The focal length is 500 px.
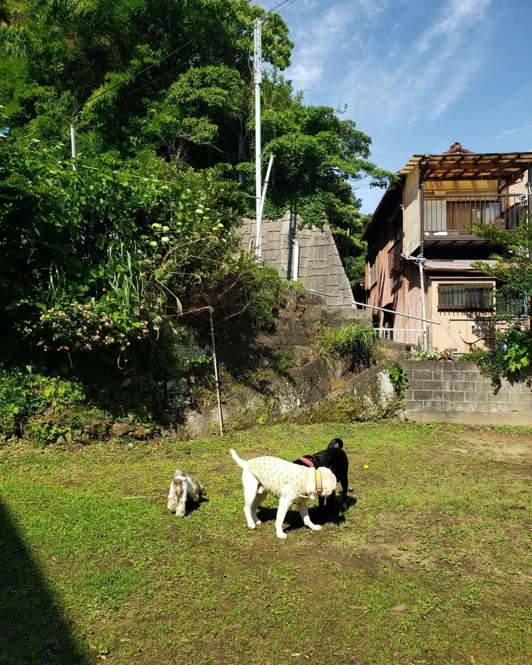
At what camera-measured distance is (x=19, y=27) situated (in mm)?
18156

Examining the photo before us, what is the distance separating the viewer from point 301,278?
1498cm

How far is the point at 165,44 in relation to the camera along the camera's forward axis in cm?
1620

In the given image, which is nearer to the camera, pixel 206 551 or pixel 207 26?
pixel 206 551

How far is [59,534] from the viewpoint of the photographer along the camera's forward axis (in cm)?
453

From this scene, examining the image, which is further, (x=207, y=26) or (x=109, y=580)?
(x=207, y=26)

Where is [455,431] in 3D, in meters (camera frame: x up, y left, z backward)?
(-1.85, -3.53, -9.23)

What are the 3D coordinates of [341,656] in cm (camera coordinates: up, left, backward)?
(-188, -44, -288)

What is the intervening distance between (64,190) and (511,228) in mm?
11419

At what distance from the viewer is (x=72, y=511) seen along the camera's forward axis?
201 inches

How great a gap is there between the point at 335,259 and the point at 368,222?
795 centimetres

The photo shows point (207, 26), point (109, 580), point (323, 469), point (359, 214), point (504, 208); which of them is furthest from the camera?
point (359, 214)

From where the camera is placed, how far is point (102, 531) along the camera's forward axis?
460cm

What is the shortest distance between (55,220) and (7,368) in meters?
3.37

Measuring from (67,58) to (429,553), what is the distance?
1911 centimetres

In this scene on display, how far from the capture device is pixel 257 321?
31.4ft

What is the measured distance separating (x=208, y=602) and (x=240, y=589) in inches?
11.1

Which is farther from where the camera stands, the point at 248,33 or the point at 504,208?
the point at 248,33

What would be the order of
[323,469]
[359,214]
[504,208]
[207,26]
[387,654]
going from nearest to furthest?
[387,654]
[323,469]
[504,208]
[207,26]
[359,214]

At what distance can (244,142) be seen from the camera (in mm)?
17109

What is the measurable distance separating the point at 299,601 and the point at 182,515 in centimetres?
191

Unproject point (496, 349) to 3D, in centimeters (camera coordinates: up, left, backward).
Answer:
(-36, -490, -1053)

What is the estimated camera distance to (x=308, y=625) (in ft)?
10.4
